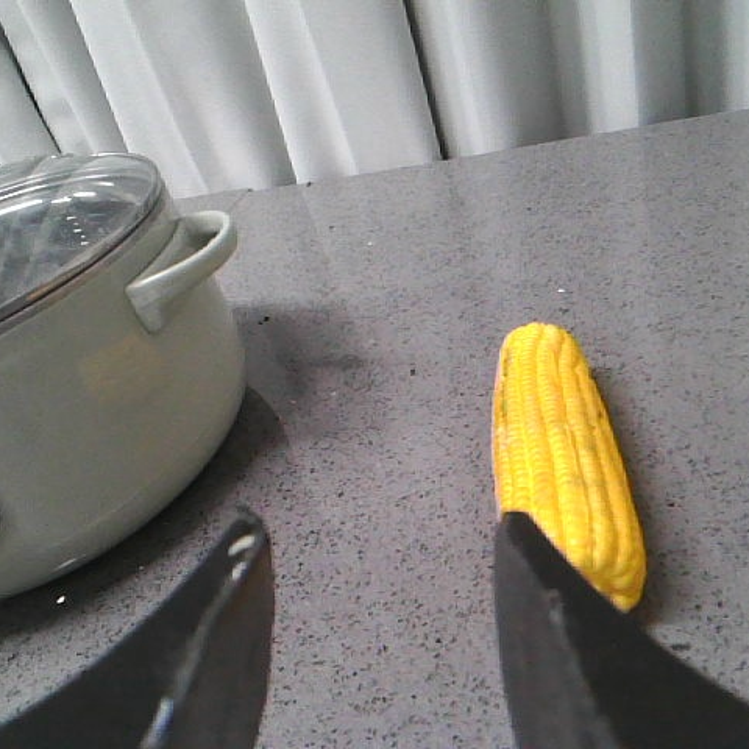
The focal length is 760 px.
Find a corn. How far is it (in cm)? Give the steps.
Position in the image: (557, 464)
Edge pixels: (495, 489), (619, 455)
Size in pixels = sqrt((619 - 495)**2 + (489 - 455)**2) = 129 px
True size ~ 4.9 cm
Depth = focal length * true size / size in pixels = 760 * 4.9 / 129 = 28.9 cm
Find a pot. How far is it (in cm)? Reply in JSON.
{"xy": [58, 358], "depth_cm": 32.0}
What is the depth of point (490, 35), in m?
0.646
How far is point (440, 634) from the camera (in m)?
0.293
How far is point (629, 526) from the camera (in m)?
0.266
